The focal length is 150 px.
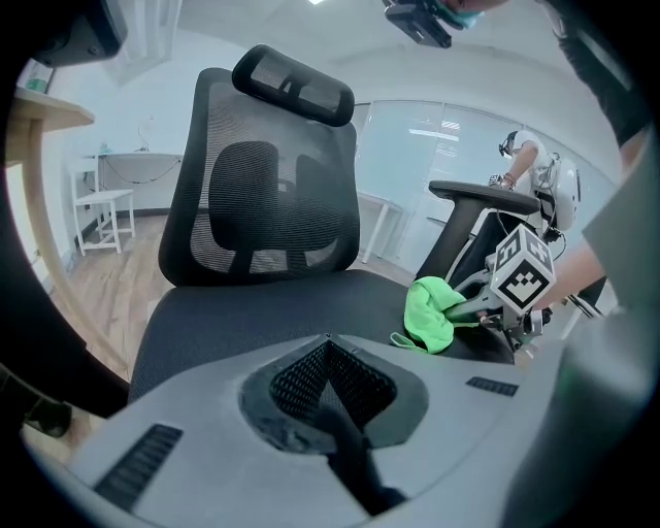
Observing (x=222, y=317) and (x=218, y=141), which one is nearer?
(x=222, y=317)

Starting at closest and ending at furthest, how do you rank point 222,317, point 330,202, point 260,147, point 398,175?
point 222,317 < point 260,147 < point 330,202 < point 398,175

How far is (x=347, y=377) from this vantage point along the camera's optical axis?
0.268 ft

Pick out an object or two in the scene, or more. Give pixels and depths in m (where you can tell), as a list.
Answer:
- cloth [430, 314]: 0.211 m
- seat [258, 308]: 0.219 m
- black mesh backrest [258, 205]

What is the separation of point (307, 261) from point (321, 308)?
0.561ft

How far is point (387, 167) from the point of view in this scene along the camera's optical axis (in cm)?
226.1

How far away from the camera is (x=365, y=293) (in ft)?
1.056

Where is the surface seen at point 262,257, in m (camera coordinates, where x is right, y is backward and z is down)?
(-0.150, -0.323, -0.012)

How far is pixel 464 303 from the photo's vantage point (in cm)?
20.6

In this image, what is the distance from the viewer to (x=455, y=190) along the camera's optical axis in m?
0.264

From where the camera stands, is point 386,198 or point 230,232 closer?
point 230,232

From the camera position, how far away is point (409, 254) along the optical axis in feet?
7.282

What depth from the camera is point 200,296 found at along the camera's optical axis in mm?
198

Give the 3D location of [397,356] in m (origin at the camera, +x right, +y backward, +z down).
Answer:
(0.035, -0.071, 0.049)

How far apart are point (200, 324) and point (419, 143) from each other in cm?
301.4

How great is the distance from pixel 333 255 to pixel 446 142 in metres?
2.727

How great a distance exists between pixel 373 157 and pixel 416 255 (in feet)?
5.976

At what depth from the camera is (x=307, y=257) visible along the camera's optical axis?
395 millimetres
